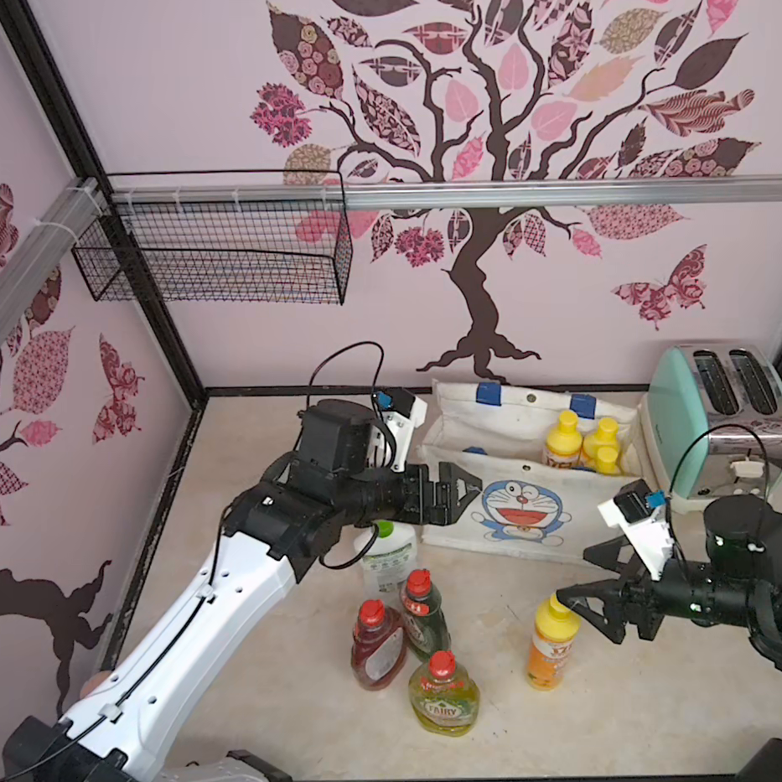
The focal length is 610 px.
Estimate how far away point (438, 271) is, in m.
1.086
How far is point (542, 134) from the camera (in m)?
0.904
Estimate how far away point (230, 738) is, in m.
0.820
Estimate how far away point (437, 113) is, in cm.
87.6
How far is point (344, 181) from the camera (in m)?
0.931
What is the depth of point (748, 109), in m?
0.877
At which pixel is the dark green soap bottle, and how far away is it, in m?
(424, 620), 0.782 m
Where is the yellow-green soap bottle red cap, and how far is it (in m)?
(445, 696), 0.727 m
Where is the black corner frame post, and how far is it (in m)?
(45, 72), 0.795 m
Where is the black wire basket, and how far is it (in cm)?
(264, 253), 81.5 cm
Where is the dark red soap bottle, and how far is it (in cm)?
(380, 644), 77.3 cm
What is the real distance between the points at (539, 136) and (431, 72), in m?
0.180
